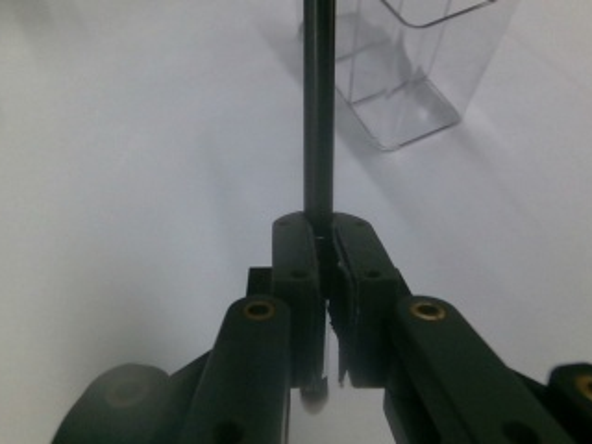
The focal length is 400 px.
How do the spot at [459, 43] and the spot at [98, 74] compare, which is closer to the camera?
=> spot at [459, 43]
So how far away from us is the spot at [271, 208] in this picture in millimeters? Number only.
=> 230
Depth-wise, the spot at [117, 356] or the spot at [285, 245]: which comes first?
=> spot at [285, 245]
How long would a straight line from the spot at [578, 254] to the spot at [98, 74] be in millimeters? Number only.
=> 324
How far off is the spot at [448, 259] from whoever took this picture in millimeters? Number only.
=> 210
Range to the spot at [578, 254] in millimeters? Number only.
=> 208
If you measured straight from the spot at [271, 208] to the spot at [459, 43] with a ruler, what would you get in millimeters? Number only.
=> 124
